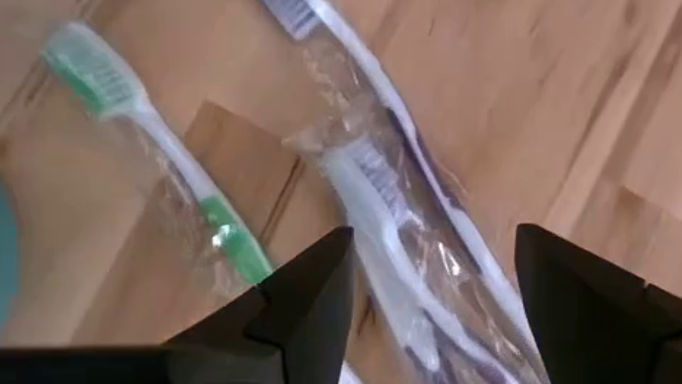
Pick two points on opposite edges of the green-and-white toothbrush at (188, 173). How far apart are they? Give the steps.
Actual span ≈ 9.8 cm
Endpoints: (56, 30), (269, 261)
Apparent span = sqrt((269 - 56)^2 + (261 - 30)^2) = 314 px
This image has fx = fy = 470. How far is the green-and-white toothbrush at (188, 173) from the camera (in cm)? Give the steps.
Depth = focal length * actual span / apparent span = 470 * 9.8 / 314 = 14.7 cm
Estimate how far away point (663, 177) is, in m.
0.171
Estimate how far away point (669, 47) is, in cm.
17.3
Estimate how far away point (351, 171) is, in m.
0.144
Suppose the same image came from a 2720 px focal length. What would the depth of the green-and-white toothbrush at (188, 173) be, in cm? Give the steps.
Depth = focal length * actual span / apparent span = 2720 * 9.8 / 314 = 84.9 cm
